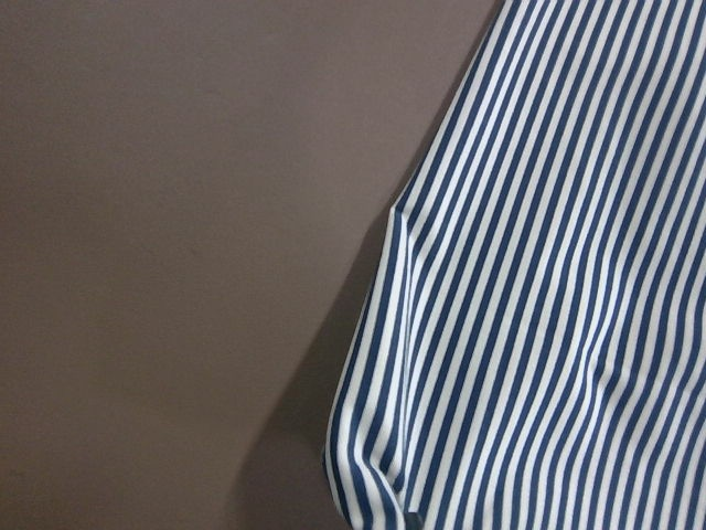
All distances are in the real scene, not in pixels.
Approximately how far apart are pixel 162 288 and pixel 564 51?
190 mm

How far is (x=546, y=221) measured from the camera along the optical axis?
0.205 m

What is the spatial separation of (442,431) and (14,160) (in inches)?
7.99

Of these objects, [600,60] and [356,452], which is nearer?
[356,452]

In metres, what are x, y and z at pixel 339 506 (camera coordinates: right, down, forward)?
(-0.005, 0.083, 0.179)

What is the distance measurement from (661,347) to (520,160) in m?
0.092

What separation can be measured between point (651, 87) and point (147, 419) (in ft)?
0.795

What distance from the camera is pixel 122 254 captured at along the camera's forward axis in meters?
0.204

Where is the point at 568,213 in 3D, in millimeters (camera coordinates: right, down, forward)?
(86, -22, 205)

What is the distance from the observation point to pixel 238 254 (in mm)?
204

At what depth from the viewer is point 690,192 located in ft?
0.677

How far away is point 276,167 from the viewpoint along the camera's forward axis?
0.208 metres

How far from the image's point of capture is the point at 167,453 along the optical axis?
0.646 feet

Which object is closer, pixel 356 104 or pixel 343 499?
pixel 343 499

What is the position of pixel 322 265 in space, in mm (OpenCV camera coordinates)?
(-12, -1, 204)

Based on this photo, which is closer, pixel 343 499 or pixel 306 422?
pixel 343 499

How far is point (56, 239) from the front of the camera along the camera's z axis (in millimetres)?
205

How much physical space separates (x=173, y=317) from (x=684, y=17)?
244 millimetres

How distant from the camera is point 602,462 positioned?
0.198 m

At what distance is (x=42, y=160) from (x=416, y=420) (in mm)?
183

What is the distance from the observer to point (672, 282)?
0.669 feet
